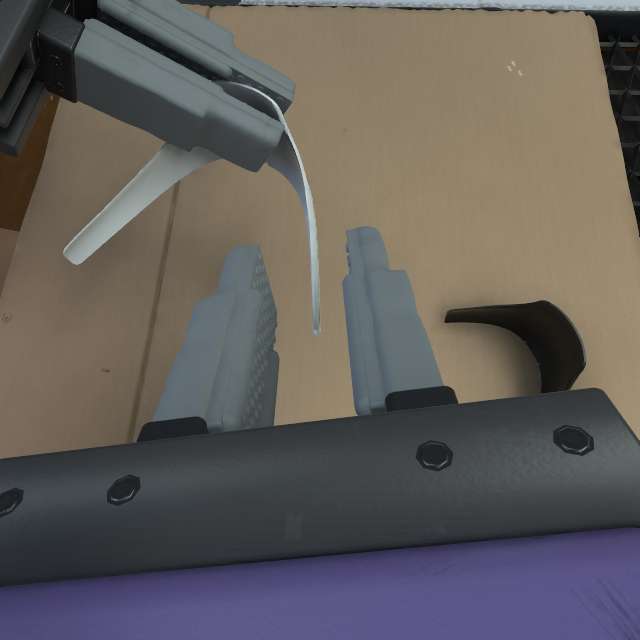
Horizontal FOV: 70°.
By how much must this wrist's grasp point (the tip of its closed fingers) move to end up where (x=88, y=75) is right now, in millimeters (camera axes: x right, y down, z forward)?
(-77, -69, 6)

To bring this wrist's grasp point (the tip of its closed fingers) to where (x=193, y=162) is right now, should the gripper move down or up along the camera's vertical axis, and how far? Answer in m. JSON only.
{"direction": "up", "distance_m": 0.059}

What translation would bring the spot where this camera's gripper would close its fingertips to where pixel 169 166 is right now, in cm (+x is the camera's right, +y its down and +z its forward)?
(-6.5, -5.5, 5.7)

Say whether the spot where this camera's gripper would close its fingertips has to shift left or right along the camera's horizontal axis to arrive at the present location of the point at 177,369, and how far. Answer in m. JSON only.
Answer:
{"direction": "left", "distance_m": 0.028}

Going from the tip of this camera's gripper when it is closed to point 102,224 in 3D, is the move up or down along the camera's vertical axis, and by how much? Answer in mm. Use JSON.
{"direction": "up", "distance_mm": 26}

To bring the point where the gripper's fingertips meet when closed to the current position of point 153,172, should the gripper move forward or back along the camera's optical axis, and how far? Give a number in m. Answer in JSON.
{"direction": "forward", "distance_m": 0.052}

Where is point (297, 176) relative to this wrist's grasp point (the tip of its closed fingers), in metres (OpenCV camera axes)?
(-0.007, -0.049, 0.053)

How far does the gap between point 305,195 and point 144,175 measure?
2.88 inches

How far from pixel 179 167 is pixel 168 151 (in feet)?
0.038

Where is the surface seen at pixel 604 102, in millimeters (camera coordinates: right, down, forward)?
(195, -149, 313)

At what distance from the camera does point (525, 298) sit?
26.6cm

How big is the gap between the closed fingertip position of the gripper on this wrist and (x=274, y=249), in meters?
0.133

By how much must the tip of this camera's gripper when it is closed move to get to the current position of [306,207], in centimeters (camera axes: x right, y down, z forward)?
(-0.3, -3.5, 5.2)

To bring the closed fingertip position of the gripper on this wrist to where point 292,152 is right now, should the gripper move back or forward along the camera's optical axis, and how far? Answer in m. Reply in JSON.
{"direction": "forward", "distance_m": 0.042}

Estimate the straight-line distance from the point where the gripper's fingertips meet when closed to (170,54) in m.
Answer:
0.104

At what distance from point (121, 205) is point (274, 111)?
8.0cm

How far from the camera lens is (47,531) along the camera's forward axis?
6.1 centimetres

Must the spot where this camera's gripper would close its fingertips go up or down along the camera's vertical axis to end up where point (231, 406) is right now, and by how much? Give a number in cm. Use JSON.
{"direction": "down", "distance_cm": 3.2}

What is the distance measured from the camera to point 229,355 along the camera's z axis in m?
0.101

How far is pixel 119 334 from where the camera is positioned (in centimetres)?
26.4
